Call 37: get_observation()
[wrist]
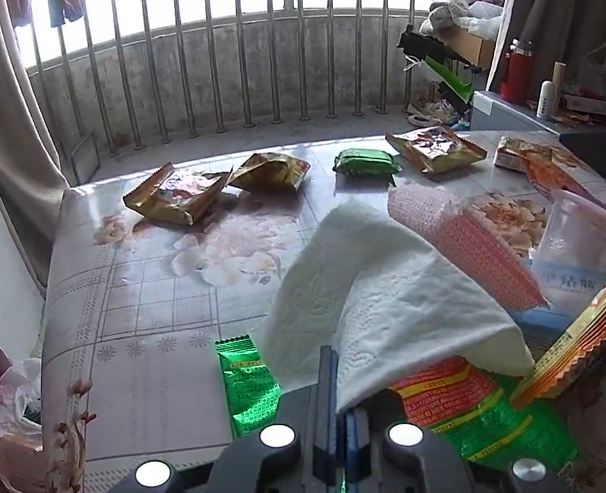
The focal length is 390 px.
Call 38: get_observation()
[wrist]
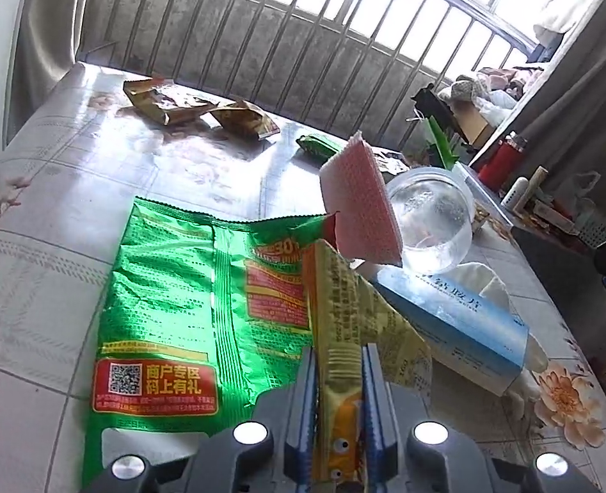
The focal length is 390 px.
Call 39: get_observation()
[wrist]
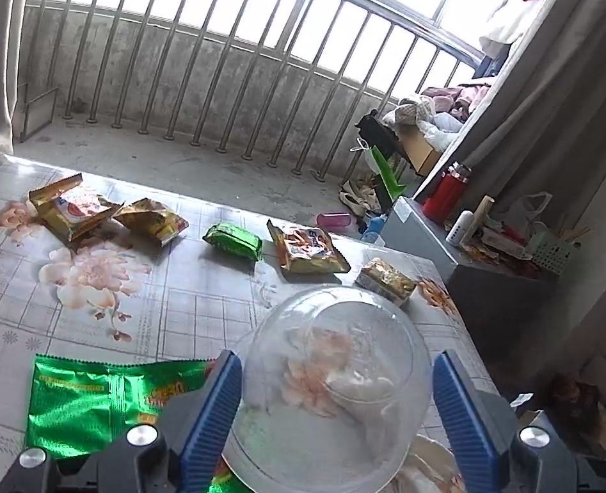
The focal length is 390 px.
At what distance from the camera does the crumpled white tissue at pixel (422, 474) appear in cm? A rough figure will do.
29
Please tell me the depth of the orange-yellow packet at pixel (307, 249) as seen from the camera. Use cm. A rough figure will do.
52
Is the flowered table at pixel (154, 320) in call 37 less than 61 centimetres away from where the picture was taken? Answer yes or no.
Yes.
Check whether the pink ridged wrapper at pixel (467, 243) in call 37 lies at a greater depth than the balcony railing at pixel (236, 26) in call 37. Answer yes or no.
No.
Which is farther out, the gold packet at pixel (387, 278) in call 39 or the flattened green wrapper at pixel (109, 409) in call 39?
gold packet
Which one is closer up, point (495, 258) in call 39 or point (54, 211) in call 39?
point (54, 211) in call 39
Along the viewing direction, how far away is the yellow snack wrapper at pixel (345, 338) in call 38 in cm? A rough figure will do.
12
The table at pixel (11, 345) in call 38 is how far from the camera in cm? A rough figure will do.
16
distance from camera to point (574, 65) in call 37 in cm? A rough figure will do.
99
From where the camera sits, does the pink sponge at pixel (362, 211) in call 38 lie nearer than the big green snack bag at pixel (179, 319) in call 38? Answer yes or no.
No.
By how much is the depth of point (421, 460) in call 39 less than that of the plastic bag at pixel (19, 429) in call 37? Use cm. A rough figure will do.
28
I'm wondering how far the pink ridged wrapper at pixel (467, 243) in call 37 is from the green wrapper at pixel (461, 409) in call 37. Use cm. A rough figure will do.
9
